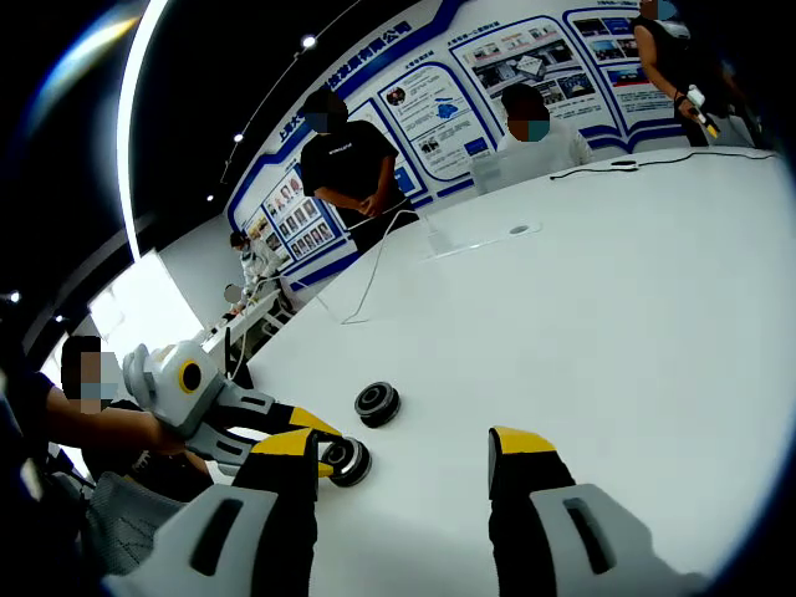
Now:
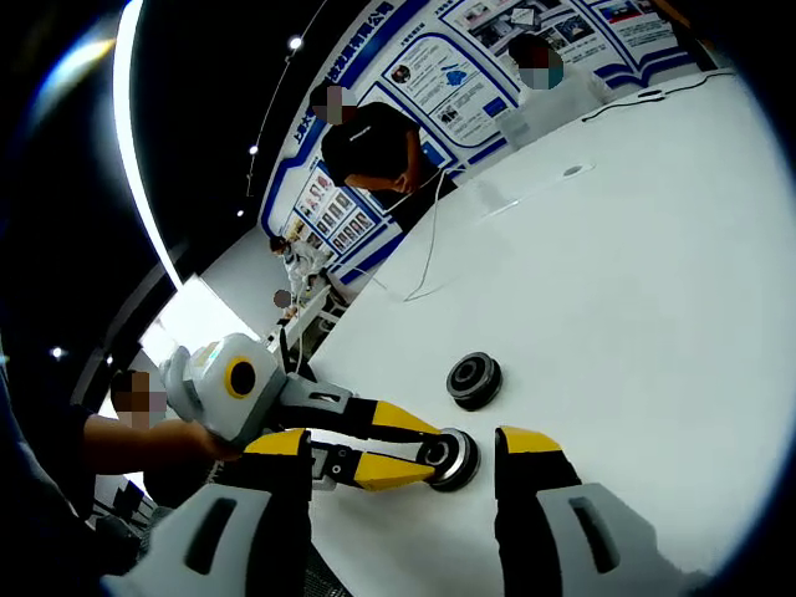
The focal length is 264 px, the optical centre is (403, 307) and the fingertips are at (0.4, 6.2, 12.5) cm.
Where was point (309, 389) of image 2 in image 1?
[240, 394]
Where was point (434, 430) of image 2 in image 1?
[336, 436]
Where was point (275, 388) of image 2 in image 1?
[214, 390]
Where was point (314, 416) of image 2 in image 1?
[243, 415]
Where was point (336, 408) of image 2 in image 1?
[262, 410]
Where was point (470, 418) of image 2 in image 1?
[368, 432]
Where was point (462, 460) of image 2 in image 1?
[354, 462]
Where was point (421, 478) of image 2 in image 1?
[327, 474]
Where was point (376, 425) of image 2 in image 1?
[292, 425]
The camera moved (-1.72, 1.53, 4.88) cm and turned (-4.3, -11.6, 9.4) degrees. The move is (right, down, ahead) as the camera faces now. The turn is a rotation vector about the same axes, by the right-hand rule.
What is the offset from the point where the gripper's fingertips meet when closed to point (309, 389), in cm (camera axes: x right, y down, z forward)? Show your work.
Same point in image 1: (240, 394)
Lens distortion: too large to triangulate
Depth ~ 18.7 cm
Right of the camera ~ -7.2 cm
Down from the camera ~ 6.3 cm
From the fingertips = (right, down, depth) - fingertips = (-7.2, 6.3, 18.7) - (0.4, 6.2, 12.5) = (-7.6, 0.1, 6.2) cm
Between the fingers? no
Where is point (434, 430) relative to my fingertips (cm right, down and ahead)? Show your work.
Same point in image 1: (336, 436)
Lens distortion: too large to triangulate
Depth ~ 15.7 cm
Right of the camera ~ 2.1 cm
Down from the camera ~ 8.0 cm
From the fingertips = (right, down, depth) - fingertips = (2.1, 8.0, 15.7) - (0.4, 6.2, 12.5) = (1.7, 1.8, 3.2) cm
Between the fingers? no
